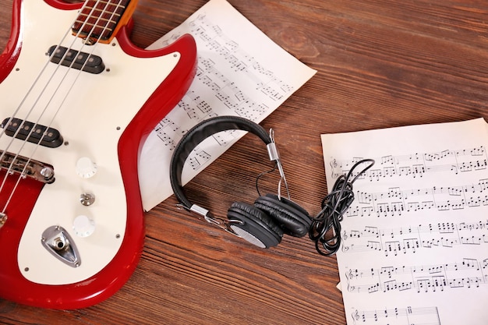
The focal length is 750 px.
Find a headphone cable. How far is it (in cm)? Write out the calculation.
Location: (334, 212)
Opposite edges: (317, 251), (362, 159)
Apparent size = √((362 - 317)² + (251 - 159)²) = 102 px
Actual size ≈ 11.9 cm
Depth = focal length · actual size / apparent size = 750 · 11.9 / 102 = 87.5 cm
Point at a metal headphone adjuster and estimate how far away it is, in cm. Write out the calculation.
Location: (278, 164)
Opposite edges: (270, 128), (288, 199)
Apparent size = √((288 - 270)² + (199 - 128)²) = 73 px
Actual size ≈ 8.4 cm
Depth = focal length · actual size / apparent size = 750 · 8.4 / 73 = 86.3 cm
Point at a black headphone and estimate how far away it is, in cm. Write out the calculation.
Location: (242, 214)
Opposite edges: (189, 132), (295, 236)
Apparent size = √((295 - 189)² + (236 - 132)²) = 148 px
Actual size ≈ 16.3 cm
Depth = focal length · actual size / apparent size = 750 · 16.3 / 148 = 82.6 cm
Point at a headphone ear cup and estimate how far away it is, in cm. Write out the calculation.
Location: (285, 214)
Opposite edges: (259, 197), (309, 229)
Apparent size = √((309 - 259)² + (229 - 197)²) = 59 px
Actual size ≈ 6.4 cm
Depth = focal length · actual size / apparent size = 750 · 6.4 / 59 = 81.4 cm
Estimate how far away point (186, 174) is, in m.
0.927
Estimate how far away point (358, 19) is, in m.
1.040
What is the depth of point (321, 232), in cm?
85.5
